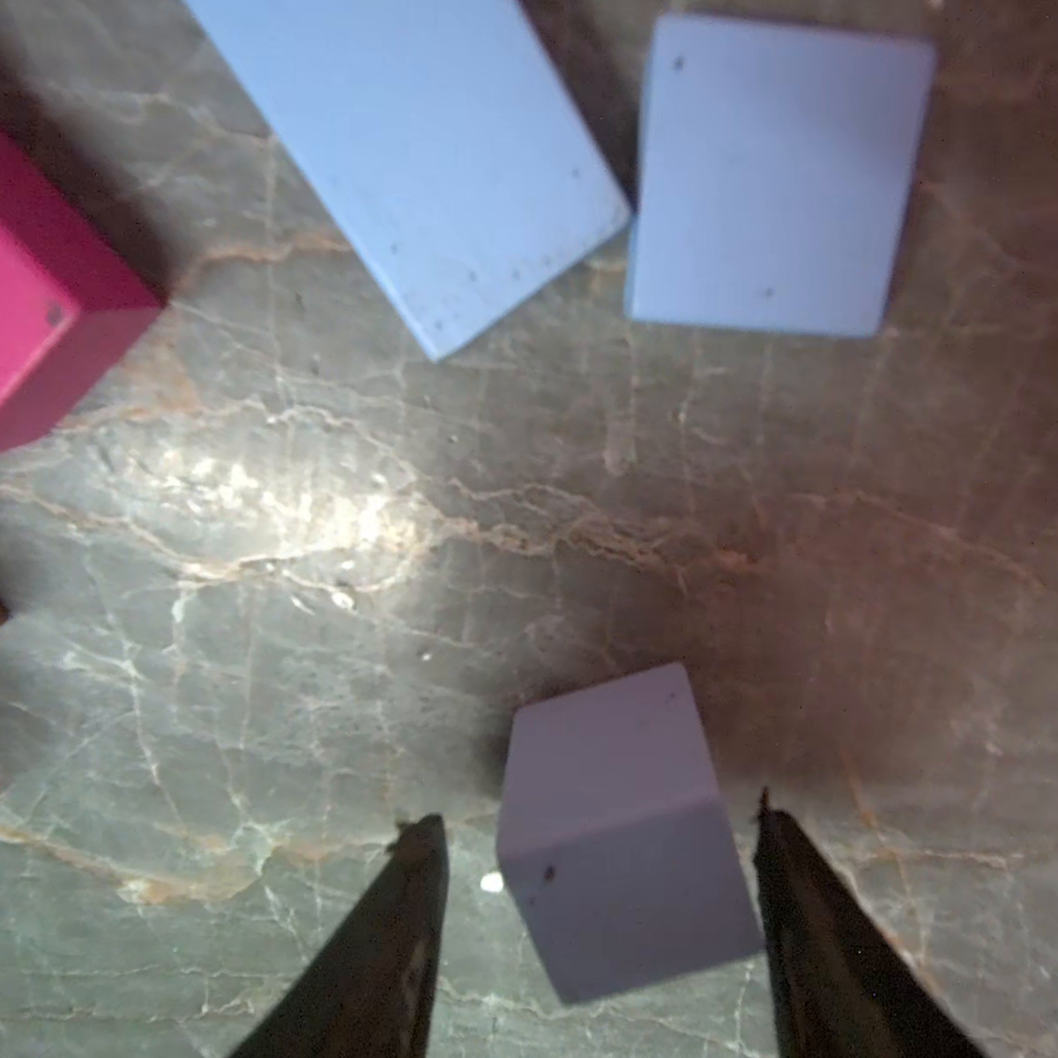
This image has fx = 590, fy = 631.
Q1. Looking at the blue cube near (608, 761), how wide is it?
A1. 3.0 cm

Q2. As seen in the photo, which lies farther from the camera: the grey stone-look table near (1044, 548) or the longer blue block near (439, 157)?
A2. the grey stone-look table

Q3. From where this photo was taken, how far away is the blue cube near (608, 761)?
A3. 8.3 cm

